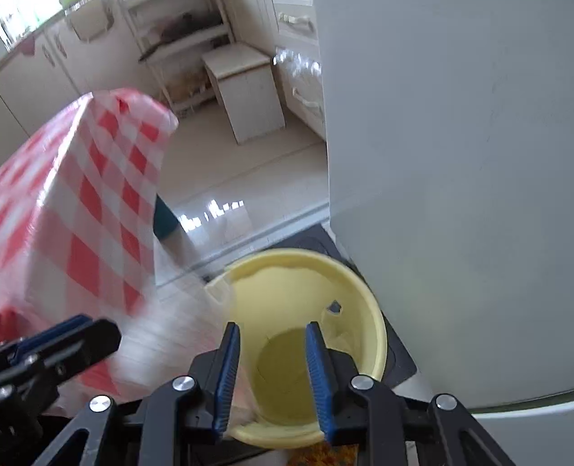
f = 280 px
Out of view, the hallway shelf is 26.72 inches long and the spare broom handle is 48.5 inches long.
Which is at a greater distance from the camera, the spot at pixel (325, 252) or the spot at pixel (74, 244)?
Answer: The spot at pixel (325, 252) sits farther back.
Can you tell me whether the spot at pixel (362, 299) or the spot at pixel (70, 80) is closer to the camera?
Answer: Looks like the spot at pixel (362, 299).
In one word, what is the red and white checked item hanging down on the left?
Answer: Tablecloth
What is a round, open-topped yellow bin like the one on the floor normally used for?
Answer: Holding rubbish
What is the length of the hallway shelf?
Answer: 26.72 inches
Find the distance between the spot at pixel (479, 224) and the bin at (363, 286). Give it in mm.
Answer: It comes to 141 millimeters.
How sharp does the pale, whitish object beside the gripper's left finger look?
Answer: It looks blurred and smeared, unlike the sharper floor tiles.
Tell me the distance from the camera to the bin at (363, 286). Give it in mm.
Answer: Roughly 283 millimeters from the viewpoint.
